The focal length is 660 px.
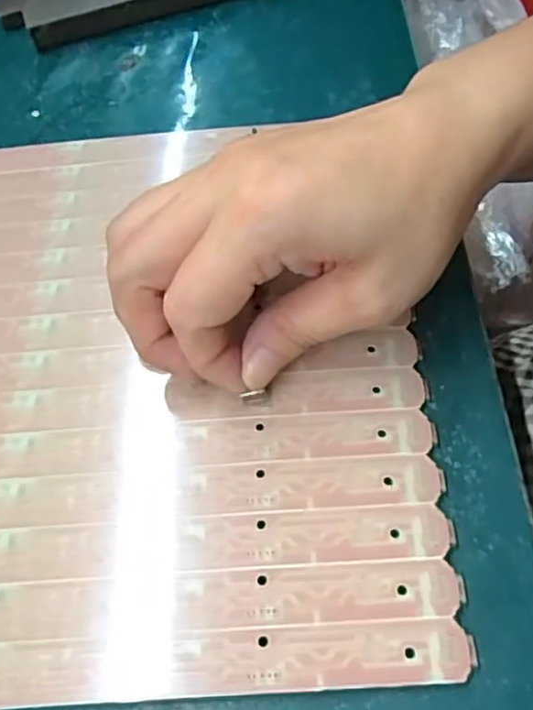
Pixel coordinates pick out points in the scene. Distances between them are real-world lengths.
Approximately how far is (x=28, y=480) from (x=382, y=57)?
0.271 m

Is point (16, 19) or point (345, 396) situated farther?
point (16, 19)

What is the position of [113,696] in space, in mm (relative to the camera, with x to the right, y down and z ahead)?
(-44, 98, 199)

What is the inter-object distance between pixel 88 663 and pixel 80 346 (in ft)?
0.370

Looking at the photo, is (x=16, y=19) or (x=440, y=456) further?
(x=16, y=19)

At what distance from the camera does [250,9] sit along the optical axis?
1.256 ft

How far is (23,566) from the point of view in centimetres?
22.1

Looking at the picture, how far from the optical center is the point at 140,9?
0.378m

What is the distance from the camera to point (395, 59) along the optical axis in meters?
0.344

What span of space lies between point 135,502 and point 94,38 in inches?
11.15

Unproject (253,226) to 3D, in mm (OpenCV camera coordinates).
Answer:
(-4, -37, 189)

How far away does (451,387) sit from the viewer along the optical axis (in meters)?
0.244

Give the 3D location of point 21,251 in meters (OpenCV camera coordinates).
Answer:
(-0.106, -0.046, 0.292)

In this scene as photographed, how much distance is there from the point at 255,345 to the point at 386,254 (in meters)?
0.057

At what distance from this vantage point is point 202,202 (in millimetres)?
203

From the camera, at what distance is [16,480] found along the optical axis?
236 millimetres

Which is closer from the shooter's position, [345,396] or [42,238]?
[345,396]

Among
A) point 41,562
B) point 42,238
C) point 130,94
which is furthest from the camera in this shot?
point 130,94

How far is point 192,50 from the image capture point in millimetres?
364

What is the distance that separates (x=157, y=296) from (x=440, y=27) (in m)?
0.542

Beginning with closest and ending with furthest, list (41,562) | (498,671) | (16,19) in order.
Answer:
(498,671) < (41,562) < (16,19)

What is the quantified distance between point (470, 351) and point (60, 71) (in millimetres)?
275

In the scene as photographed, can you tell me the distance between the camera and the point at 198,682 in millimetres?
198
